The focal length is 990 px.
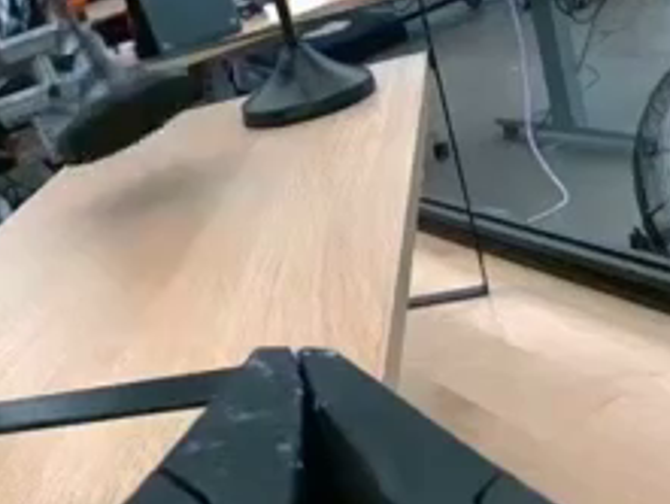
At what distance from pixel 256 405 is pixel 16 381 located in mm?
219

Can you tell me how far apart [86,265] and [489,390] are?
0.23m

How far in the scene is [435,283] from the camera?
64.5 cm

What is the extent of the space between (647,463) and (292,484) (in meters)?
0.38

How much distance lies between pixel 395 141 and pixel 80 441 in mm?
217

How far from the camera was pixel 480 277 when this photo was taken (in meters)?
0.64

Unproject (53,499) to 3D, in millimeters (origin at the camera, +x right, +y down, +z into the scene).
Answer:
(-65, 56, 219)

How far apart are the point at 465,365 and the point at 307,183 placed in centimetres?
18.9

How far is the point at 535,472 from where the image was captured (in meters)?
0.44

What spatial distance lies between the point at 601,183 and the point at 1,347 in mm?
2761

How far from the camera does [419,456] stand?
0.08 m

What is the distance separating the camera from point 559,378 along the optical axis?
506mm

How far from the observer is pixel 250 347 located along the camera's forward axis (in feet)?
0.88

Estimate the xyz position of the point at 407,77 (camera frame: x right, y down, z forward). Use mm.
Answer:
(36, -90, 516)

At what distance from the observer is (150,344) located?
0.29 m

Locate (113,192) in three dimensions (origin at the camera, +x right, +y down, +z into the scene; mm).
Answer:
(-108, -29, 466)

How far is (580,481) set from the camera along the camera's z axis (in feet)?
1.41

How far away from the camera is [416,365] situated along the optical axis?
0.55 meters
